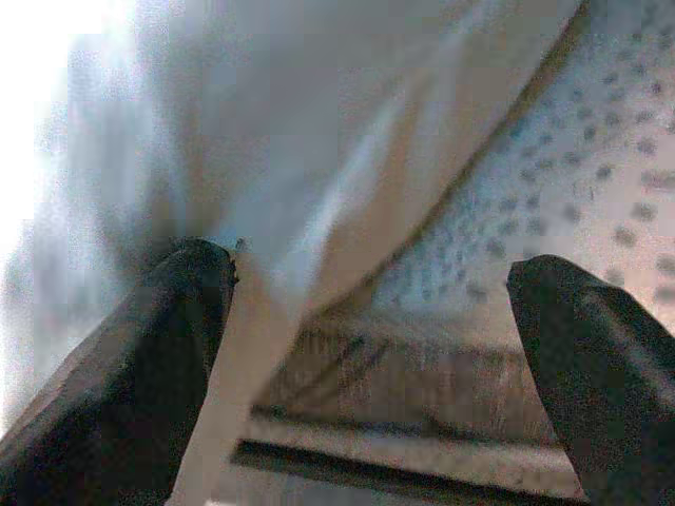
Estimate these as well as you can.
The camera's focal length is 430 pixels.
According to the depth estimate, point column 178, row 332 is 70 millimetres from the camera.
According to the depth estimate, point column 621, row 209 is 180 millimetres from the camera.
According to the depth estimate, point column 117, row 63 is 75 millimetres from the camera.
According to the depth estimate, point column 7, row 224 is 81 millimetres from the camera.
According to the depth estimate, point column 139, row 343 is 61 millimetres from the camera.
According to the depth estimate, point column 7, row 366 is 77 millimetres from the camera.
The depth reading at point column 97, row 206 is 78 millimetres.
